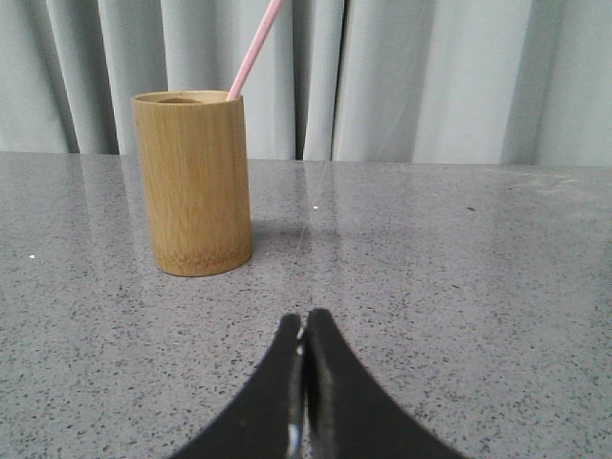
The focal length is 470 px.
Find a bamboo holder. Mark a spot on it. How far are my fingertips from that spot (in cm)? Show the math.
Where the fingertips would meet: at (314, 347), depth: about 11.7 cm
Bamboo holder: at (192, 181), depth: about 32.4 cm
Ahead = object depth - fingertip depth = 32.4 - 11.7 = 20.7 cm
Right of the fingertips: about -7.9 cm
Down from the fingertips: about -5.7 cm
Distance = sqrt(ahead^2 + right^2 + down^2) = sqrt(20.7^2 + (-7.9)^2 + (-5.7)^2) = 22.9 cm
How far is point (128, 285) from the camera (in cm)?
34.3
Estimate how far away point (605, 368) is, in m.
0.259
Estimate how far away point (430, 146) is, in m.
0.697
